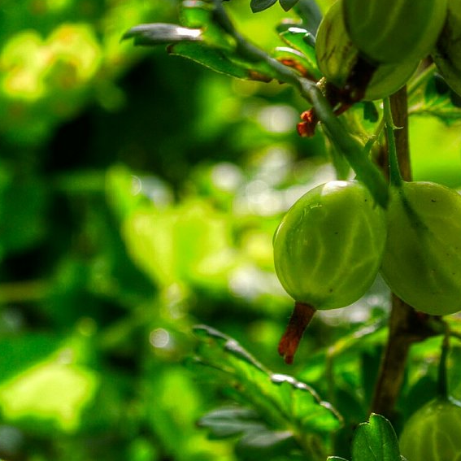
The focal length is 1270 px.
**Need to know how long the striped gooseberry at (327, 251) is before moving on. No need to be exact. Tell me briefly.**
It measures roughly 0.02 metres.

**Please tell me the depth of the striped gooseberry at (327, 251) as seen from the camera. No need to be exact. Tell me briefly.**
Approximately 0.12 metres.

